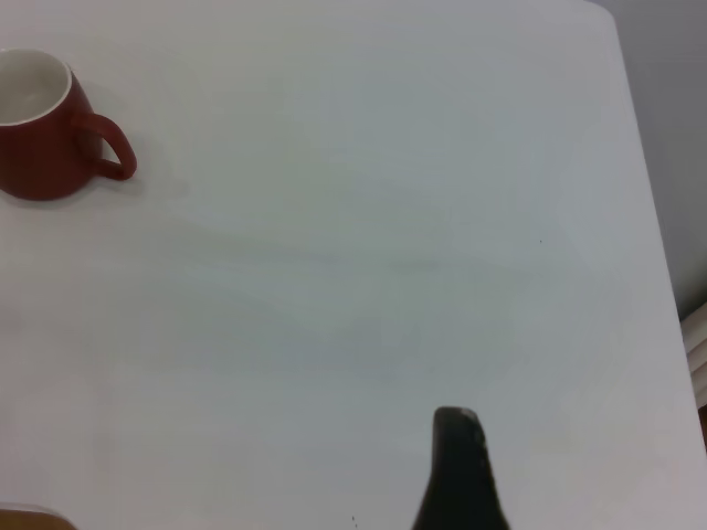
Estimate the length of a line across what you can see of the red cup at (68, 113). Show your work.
True size ≈ 10.2 cm
Endpoints: (68, 66), (68, 195)
Size in pixels = 195 - 66 = 129 px
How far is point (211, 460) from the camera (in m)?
0.46
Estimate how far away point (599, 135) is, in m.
0.63
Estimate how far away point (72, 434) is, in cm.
45.8
